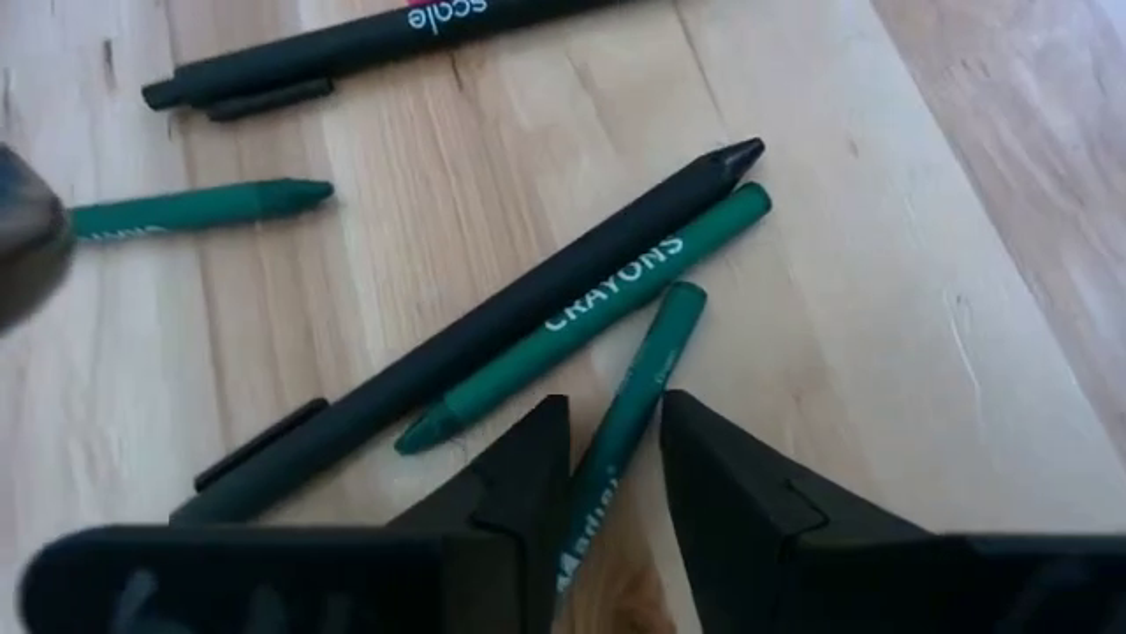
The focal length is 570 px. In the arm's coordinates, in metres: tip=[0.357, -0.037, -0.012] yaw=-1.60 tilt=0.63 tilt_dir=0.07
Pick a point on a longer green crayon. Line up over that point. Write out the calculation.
Longer green crayon: at (590, 321)
Spot straight below the gripper: (620, 421)
Error right in the image ≈ -0.006 m
Error up in the image ≈ 0.019 m
Image right, in the arm's axes = (cos(yaw), sin(yaw)) = (cos(-1.60), sin(-1.60)) = (-0.029, -1.000)
Image up, in the arm's axes = (-sin(yaw), cos(yaw)) = (1.000, -0.029)
Move = error right × image right + error up × image up = -0.006 × (-0.029, -1.000) + 0.019 × (1.000, -0.029) = (0.019, 0.005) m
Goal = tip + move = (0.357, -0.037) + (0.019, 0.005) = (0.376, -0.032) m
Length of the move = √(0.019² + 0.005²) = 0.01965 m
Lined up before moving (within 0.02 m)? 0.01965 < 0.02, so yes
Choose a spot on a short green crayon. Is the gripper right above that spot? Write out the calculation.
Short green crayon: at (632, 409)
Spot straight below the gripper: (620, 421)
Error right in the image ≈ 0.002 m
Error up in the image ≈ 0.002 m
Image right, in the arm's axes = (cos(yaw), sin(yaw)) = (cos(-1.60), sin(-1.60)) = (-0.029, -1.000)
Image up, in the arm's axes = (-sin(yaw), cos(yaw)) = (1.000, -0.029)
Move = error right × image right + error up × image up = 0.002 × (-0.029, -1.000) + 0.002 × (1.000, -0.029) = (0.002, -0.002) m
Goal = tip + move = (0.357, -0.037) + (0.002, -0.002) = (0.359, -0.039) m
Length of the move = √(0.002² + (-0.002)²) = 0.003 m
Lined up (within 0.02 m)? 0.003 < 0.02, so yes
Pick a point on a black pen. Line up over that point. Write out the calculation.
Black pen: at (477, 335)
Spot straight below the gripper: (620, 421)
Error right in the image ≈ -0.027 m
Error up in the image ≈ 0.016 m
Image right, in the arm's axes = (cos(yaw), sin(yaw)) = (cos(-1.60), sin(-1.60)) = (-0.029, -1.000)
Image up, in the arm's axes = (-sin(yaw), cos(yaw)) = (1.000, -0.029)
Move = error right × image right + error up × image up = -0.027 × (-0.029, -1.000) + 0.016 × (1.000, -0.029) = (0.017, 0.027) m
Goal = tip + move = (0.357, -0.037) + (0.017, 0.027) = (0.374, -0.010) m
Length of the move = √(0.017² + 0.027²) = 0.032 m
Lined up before moving (within 0.02 m)? 0.032 ≥ 0.02, so no
